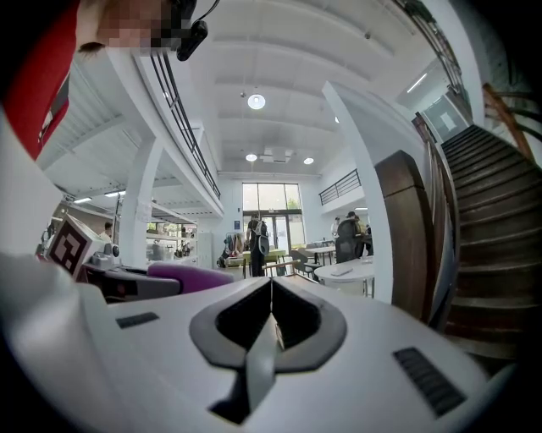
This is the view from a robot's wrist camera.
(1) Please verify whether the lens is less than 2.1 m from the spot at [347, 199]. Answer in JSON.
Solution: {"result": false}
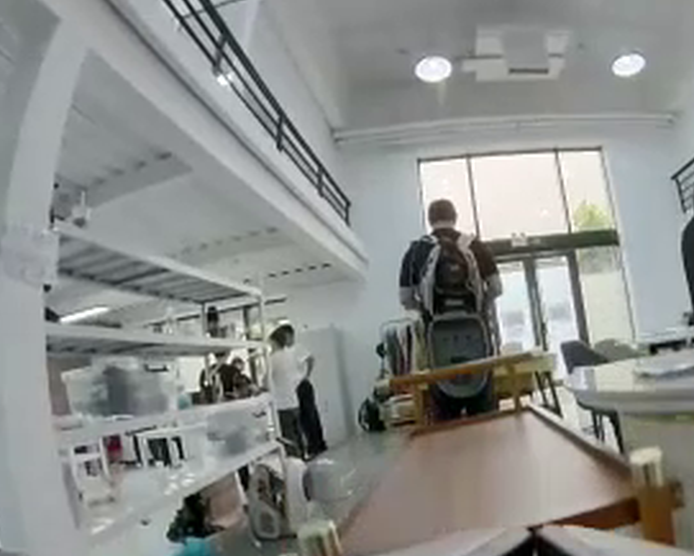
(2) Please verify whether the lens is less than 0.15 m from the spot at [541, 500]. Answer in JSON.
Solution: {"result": false}
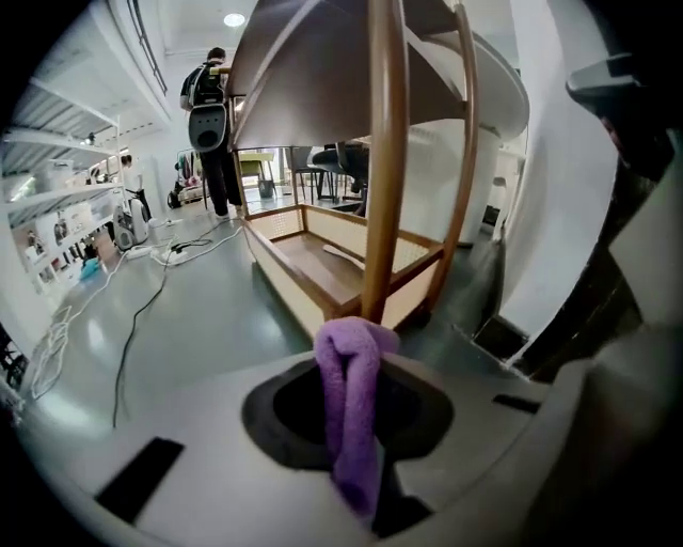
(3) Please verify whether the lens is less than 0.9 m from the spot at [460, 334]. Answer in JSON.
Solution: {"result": true}
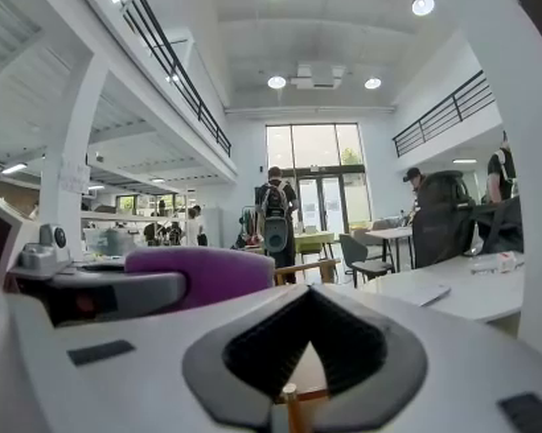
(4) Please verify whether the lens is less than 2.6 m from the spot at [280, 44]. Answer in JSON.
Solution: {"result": false}
